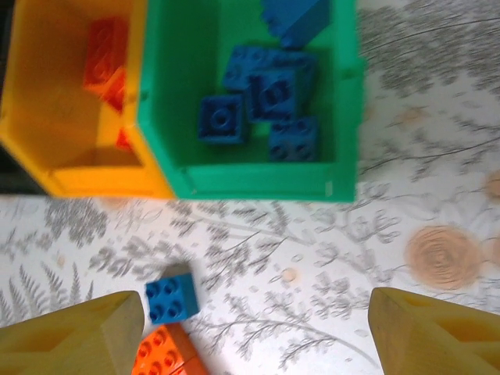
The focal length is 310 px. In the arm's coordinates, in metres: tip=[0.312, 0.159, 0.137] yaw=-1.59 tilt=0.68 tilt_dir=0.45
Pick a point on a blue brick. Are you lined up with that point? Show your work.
Blue brick: pixel (172, 298)
Where the gripper would land, going straight down: (318, 265)
Error right in the image ≈ -0.104 m
Error up in the image ≈ -0.023 m
Image right, in the arm's axes = (cos(yaw), sin(yaw)) = (cos(-1.59), sin(-1.59)) = (-0.019, -1.000)
Image up, in the arm's axes = (-sin(yaw), cos(yaw)) = (1.000, -0.019)
Move = error right × image right + error up × image up = -0.104 × (-0.019, -1.000) + (-0.023) × (1.000, -0.019) = (-0.021, 0.104) m
Target = tip + move = (0.312, 0.159) + (-0.021, 0.104) = (0.291, 0.263) m
Length of the move = √((-0.021)² + 0.104²) = 0.106 m
Lined up (within 0.02 m)? 0.106 ≥ 0.02, so no
